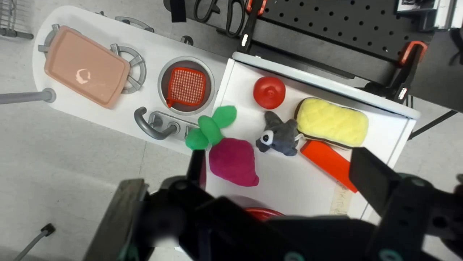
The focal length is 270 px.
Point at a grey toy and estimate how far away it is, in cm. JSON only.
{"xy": [280, 136], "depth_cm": 31.5}
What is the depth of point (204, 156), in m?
0.15
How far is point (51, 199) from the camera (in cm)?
138.1
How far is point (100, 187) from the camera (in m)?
1.35
